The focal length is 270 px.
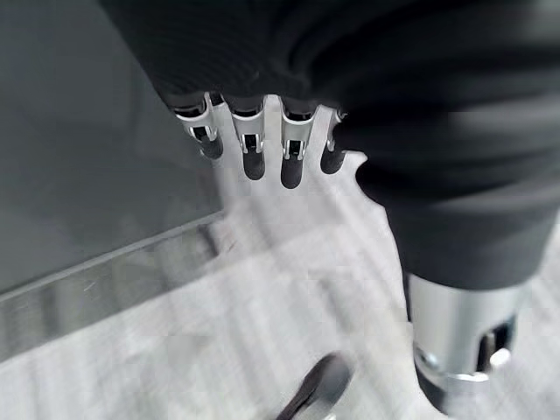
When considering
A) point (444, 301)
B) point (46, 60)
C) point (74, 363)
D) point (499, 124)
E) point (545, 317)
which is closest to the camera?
point (499, 124)

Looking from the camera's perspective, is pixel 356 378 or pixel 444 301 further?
pixel 356 378

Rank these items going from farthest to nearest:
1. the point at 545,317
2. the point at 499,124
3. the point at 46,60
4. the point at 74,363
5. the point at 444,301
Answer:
1. the point at 545,317
2. the point at 74,363
3. the point at 46,60
4. the point at 444,301
5. the point at 499,124

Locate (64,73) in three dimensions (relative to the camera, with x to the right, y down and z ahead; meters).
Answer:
(-0.127, -0.088, 0.158)

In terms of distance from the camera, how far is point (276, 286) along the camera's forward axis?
0.641 meters

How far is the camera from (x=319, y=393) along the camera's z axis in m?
0.559

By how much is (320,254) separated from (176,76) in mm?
619

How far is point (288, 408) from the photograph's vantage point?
548 millimetres

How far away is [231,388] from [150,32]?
62.1 centimetres

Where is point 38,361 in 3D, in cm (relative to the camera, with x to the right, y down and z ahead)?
(-49.8, 27.4, 54.8)

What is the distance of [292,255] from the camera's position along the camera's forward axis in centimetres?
67.3

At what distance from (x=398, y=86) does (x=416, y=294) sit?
0.066m

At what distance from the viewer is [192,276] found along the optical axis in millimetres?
635

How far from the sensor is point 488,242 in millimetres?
66

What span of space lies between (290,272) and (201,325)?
22.8 centimetres

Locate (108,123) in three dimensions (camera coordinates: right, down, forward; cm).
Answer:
(-12.3, -7.1, 19.2)

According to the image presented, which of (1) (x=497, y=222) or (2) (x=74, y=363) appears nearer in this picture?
(1) (x=497, y=222)

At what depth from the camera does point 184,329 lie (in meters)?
0.593

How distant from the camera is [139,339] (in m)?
0.580

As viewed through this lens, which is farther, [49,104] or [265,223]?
[265,223]

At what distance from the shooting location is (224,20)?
0.064 meters

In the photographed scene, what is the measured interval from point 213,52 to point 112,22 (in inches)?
1.10

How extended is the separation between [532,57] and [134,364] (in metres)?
0.696
